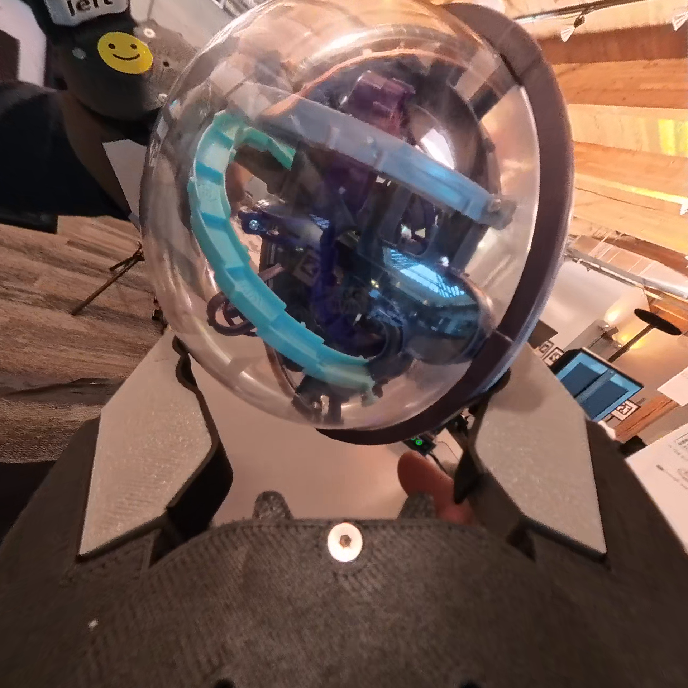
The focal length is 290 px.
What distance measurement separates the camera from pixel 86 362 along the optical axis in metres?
1.227

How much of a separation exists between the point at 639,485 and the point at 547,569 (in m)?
0.034

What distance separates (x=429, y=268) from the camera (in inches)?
3.00

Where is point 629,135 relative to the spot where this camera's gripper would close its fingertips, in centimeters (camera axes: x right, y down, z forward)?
(327.2, -237.5, 315.6)

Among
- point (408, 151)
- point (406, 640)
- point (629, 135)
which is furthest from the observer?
point (629, 135)

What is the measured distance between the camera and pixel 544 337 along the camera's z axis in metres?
2.878

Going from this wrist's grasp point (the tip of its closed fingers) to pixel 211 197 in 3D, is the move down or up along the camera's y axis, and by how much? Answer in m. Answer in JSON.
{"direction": "up", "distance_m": 0.025}

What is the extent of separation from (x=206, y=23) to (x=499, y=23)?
7.081m

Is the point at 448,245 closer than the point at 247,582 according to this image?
No

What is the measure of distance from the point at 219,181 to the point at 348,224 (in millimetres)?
36

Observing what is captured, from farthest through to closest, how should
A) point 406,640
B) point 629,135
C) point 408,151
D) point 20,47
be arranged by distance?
point 629,135, point 20,47, point 408,151, point 406,640

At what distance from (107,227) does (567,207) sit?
2.918 m

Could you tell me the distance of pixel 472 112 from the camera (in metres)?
0.071

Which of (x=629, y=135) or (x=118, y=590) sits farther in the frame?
(x=629, y=135)

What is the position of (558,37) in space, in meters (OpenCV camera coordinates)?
(2.123, -3.035, 2.858)

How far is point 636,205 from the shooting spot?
14.017 ft

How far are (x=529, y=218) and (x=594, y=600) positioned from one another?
0.075 m

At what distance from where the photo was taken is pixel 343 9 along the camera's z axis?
0.244 ft

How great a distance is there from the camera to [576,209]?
16.057 feet

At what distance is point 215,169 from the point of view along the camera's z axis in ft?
0.251

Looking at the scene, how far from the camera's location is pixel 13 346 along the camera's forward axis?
3.642 ft

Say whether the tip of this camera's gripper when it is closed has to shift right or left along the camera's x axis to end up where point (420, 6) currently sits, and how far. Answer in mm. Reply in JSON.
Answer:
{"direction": "right", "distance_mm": 20}

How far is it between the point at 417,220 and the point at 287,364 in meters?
0.056

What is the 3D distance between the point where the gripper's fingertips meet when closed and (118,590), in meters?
0.124

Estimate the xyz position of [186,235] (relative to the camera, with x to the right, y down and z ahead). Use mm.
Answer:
(-46, -32, 84)

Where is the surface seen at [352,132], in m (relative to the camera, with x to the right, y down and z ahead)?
(0.002, -0.049, 0.067)

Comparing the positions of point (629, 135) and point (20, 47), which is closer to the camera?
point (20, 47)
